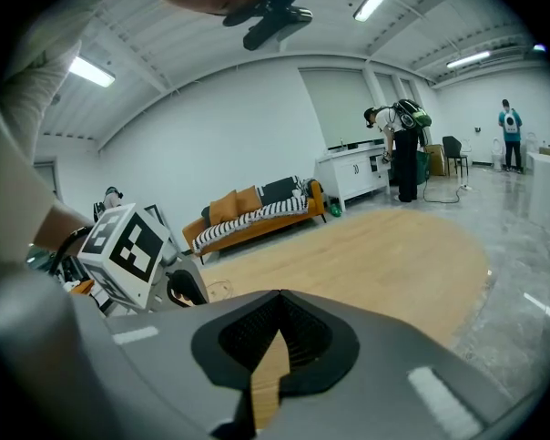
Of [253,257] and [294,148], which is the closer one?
[253,257]

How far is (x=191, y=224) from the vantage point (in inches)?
63.49

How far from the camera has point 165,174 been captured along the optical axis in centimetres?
184.5

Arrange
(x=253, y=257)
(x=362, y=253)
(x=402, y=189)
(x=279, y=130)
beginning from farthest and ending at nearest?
(x=279, y=130), (x=402, y=189), (x=253, y=257), (x=362, y=253)

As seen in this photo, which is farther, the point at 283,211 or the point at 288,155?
the point at 288,155

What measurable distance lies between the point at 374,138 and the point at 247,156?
8.083 ft

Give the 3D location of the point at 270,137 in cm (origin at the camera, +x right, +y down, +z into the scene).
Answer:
(-6.8, -122.7, 187.1)

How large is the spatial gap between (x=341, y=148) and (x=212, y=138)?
211.4 cm

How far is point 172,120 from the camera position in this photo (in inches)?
64.48

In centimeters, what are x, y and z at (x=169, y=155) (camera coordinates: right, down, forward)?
(-166.4, -102.4, 178.0)

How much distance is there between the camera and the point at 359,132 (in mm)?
2064

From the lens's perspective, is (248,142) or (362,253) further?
(248,142)

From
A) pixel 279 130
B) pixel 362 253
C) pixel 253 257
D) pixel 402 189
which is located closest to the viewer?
pixel 362 253

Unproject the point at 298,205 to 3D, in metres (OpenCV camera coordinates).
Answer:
(0.252, -0.159, 1.477)

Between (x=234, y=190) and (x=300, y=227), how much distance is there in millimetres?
971

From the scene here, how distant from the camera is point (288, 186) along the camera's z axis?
1.98 meters

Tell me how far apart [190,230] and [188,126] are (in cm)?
161.0

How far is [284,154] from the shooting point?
6.404 feet

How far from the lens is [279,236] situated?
171.5 centimetres

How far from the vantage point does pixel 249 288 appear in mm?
341

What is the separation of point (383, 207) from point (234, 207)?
1.87m

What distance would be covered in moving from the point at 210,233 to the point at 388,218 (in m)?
1.60

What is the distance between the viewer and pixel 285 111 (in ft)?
5.85
